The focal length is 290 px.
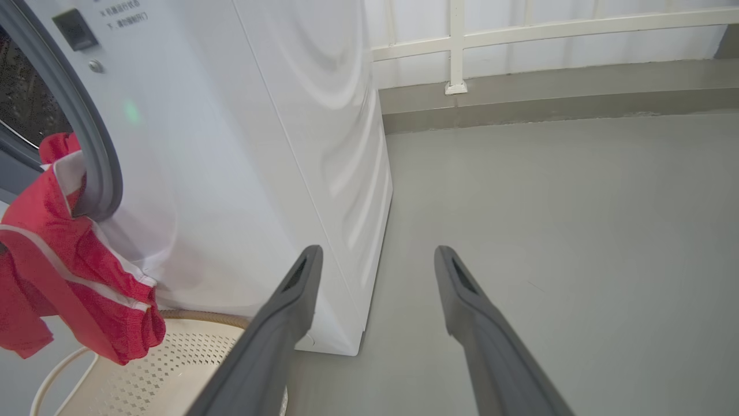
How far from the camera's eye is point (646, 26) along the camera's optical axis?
74.6 cm

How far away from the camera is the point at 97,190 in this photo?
0.901 ft

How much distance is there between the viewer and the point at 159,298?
390 millimetres

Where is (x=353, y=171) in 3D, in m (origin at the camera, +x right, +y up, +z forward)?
(-0.021, 0.051, 0.399)

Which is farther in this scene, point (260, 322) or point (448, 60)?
point (448, 60)

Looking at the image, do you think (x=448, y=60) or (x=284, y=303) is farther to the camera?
(x=448, y=60)

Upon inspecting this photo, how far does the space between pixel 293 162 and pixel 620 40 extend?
118.9 cm

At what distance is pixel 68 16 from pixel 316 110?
0.594 feet

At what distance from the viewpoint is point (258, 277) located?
30.1 cm

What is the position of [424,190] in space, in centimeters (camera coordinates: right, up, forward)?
(14.0, 4.3, 71.8)

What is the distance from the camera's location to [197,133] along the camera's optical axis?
0.18 m

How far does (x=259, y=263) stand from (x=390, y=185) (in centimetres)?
45.4

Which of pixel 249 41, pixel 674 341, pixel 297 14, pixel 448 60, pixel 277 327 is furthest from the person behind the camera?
pixel 448 60

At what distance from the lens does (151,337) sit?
1.064 ft

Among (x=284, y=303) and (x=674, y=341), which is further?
(x=674, y=341)

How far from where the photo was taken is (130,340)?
309mm

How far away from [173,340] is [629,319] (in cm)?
68.9

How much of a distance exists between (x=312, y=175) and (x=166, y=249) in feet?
0.61

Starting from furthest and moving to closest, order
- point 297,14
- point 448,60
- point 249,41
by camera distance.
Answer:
1. point 448,60
2. point 297,14
3. point 249,41

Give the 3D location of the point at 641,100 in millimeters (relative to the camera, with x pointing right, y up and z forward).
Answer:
(762, 301, 761)

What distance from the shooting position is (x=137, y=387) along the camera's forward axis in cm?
42.6

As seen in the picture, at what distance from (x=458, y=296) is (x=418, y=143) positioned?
0.85m

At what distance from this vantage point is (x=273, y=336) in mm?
66
